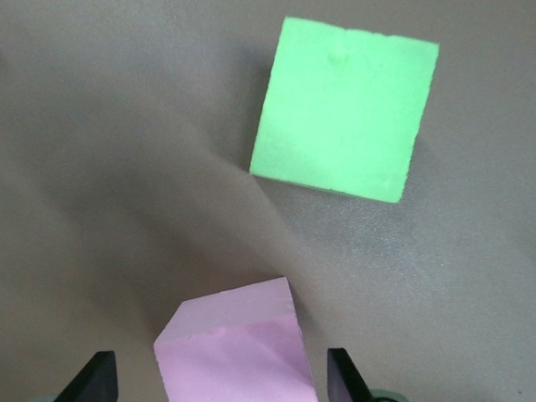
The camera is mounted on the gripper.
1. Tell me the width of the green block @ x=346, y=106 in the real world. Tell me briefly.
About 2.3 inches, judging by the image.
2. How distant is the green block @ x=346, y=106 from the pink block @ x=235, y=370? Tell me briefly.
It's about 4.4 inches.
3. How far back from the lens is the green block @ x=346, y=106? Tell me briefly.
Roughly 5.3 inches from the viewpoint.
